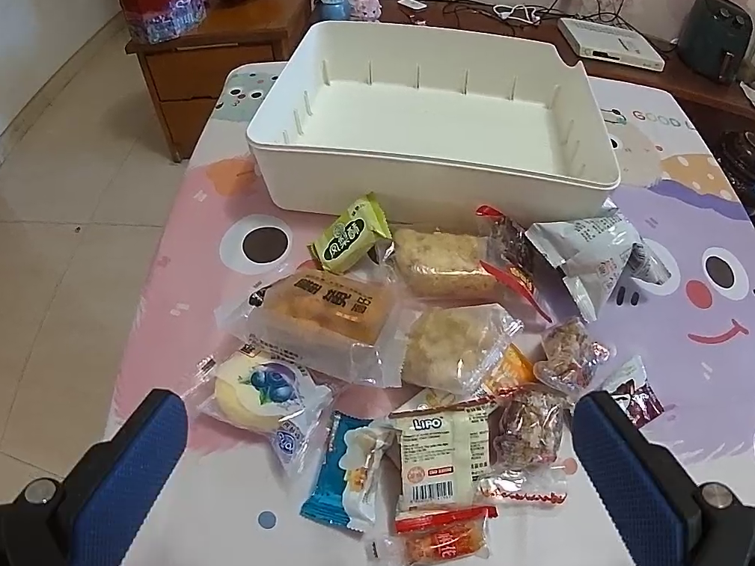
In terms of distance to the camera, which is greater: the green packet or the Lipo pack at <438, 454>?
That would be the green packet.

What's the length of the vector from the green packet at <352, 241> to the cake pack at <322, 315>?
It's about 9.1 centimeters.

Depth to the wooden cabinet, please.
I'd estimate 113.6 centimeters.

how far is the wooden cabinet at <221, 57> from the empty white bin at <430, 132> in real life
About 91.0 centimeters apart.

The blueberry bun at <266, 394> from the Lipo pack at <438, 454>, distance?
Straight line: 11.7 centimeters.

